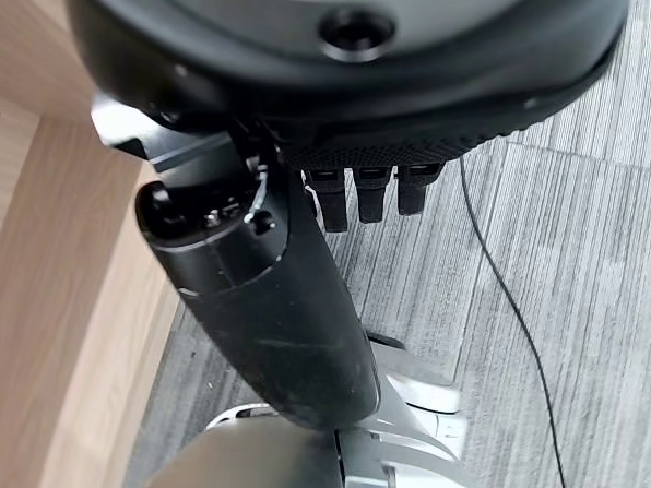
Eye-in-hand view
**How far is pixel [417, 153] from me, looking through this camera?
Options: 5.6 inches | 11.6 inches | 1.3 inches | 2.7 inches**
2.7 inches

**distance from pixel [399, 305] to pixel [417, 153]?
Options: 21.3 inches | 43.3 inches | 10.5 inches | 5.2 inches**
21.3 inches

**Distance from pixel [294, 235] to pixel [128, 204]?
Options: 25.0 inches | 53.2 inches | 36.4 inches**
25.0 inches

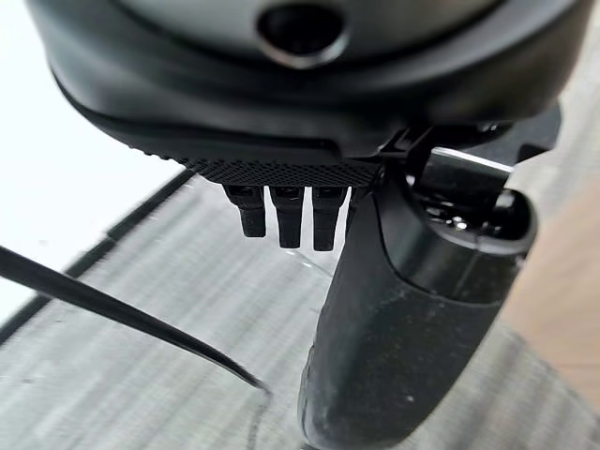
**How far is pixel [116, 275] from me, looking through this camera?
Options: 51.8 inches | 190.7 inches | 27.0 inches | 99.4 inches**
27.0 inches

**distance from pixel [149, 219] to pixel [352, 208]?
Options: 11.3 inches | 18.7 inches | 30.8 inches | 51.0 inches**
30.8 inches

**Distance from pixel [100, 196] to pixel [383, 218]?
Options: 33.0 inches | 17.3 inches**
33.0 inches

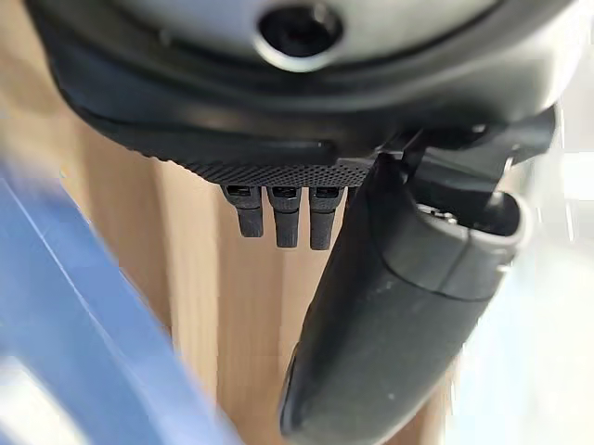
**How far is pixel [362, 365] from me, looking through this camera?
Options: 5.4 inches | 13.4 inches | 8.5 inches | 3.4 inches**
3.4 inches

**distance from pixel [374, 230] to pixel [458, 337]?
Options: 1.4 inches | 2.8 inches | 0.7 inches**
1.4 inches

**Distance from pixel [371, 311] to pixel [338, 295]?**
0.4 inches

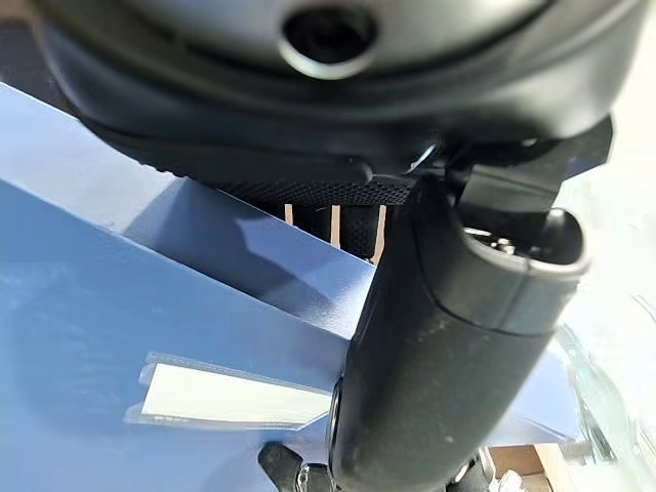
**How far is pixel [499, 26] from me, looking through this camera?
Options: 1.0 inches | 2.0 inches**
2.0 inches

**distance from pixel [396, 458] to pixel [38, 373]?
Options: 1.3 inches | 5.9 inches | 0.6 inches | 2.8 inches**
5.9 inches

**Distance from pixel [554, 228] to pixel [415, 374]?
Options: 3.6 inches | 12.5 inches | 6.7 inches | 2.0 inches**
2.0 inches

